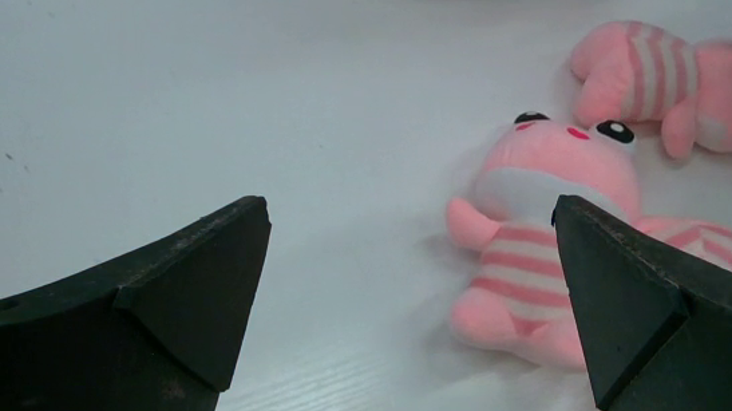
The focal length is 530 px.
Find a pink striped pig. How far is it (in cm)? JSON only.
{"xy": [717, 93], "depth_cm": 41.0}
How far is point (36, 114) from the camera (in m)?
0.430
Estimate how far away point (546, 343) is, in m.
0.306
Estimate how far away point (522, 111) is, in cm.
46.7
